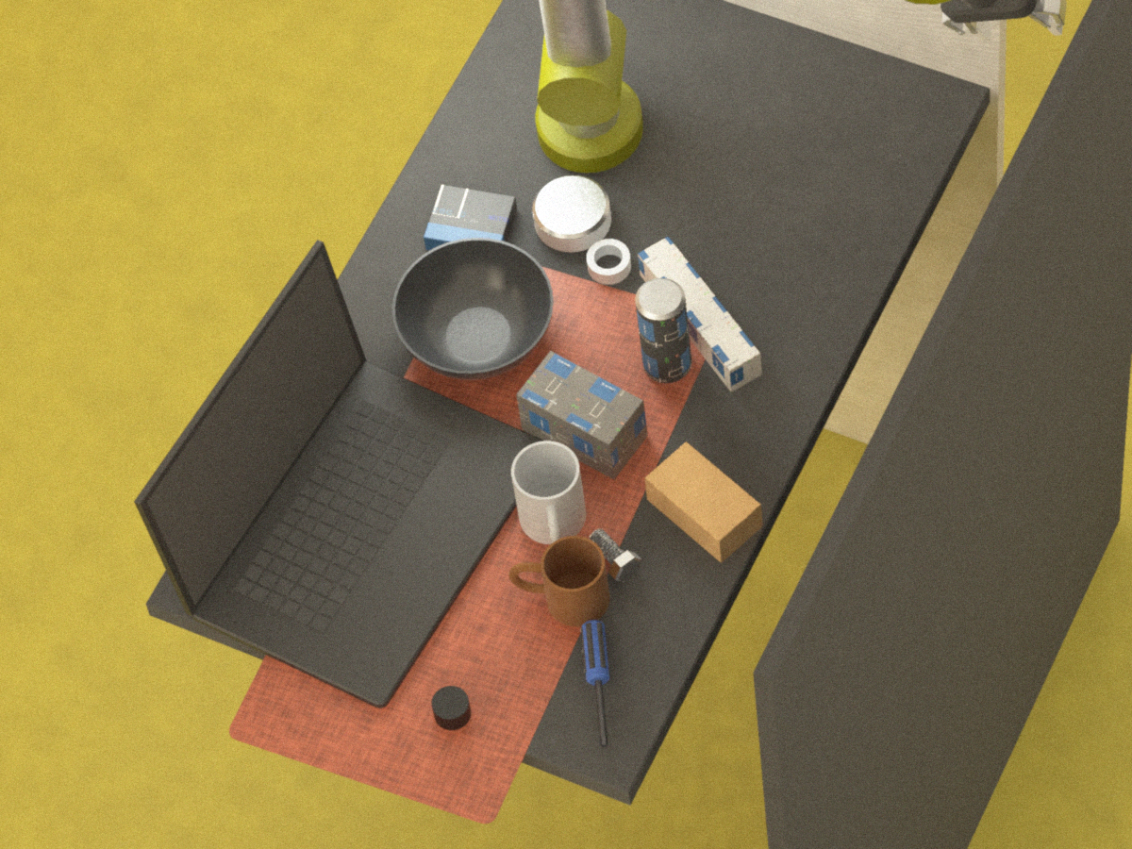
Let me know how far beyond the screwdriver at pixel <596, 667> the spot at pixel <1052, 789> sits along the viewing direction. Reply in plain English.
The difference in camera distance, the spot at pixel <1052, 789> minus the screwdriver at pixel <596, 667>, is 0.88 m.

the depth at the bolt at pixel <616, 557>? Reply in plain English.
The bolt at pixel <616, 557> sits 4.21 m from the camera.

Does the can at pixel <572, 213> lie beyond 8 m of the camera?
no

Can you measure the box at pixel <705, 317> to the screwdriver at pixel <596, 667>? Reply in plain English.
The vector from the box at pixel <705, 317> to the screwdriver at pixel <596, 667> has a length of 0.43 m.

